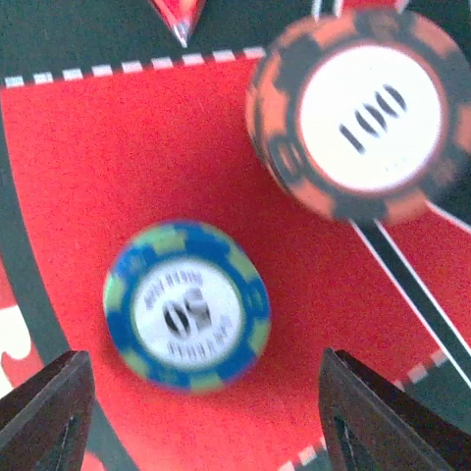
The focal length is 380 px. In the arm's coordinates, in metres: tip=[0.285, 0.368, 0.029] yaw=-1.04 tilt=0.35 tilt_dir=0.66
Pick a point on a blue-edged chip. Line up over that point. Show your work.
Blue-edged chip: at (186, 308)
Spot straight below the gripper: (205, 373)
Offset right in the image ≈ -0.005 m
Offset up in the image ≈ 0.017 m
Image right, in the arm's axes = (cos(yaw), sin(yaw)) = (cos(-1.04), sin(-1.04)) = (0.506, -0.862)
Image up, in the arm's axes = (-sin(yaw), cos(yaw)) = (0.862, 0.506)
Move = offset right · image right + offset up · image up = -0.005 · (0.506, -0.862) + 0.017 · (0.862, 0.506) = (0.012, 0.013) m
Goal = tip + move = (0.285, 0.368) + (0.012, 0.013) = (0.297, 0.381) m
Distance to move = √(0.012² + 0.013²) = 0.018 m
Lined up already (within 0.02 m)? 0.018 < 0.02, so yes
